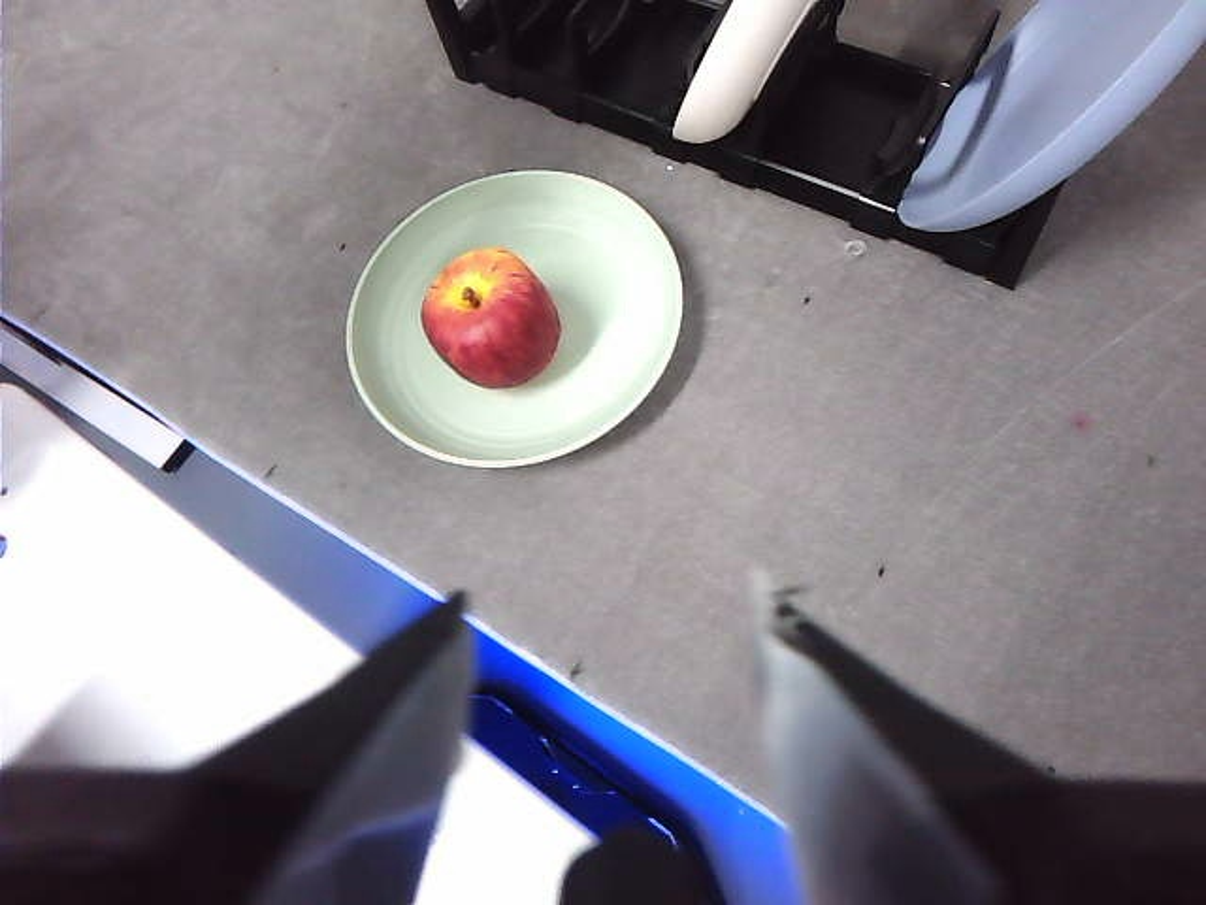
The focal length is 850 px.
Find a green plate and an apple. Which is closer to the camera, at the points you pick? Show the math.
Green plate: at (605, 263), depth ~ 51.9 cm
Apple: at (492, 321), depth ~ 44.2 cm
Depths: 44.2 < 51.9
Answer: apple
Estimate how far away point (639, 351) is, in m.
0.49
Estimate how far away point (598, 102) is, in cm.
54.7
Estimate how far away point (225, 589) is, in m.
0.47
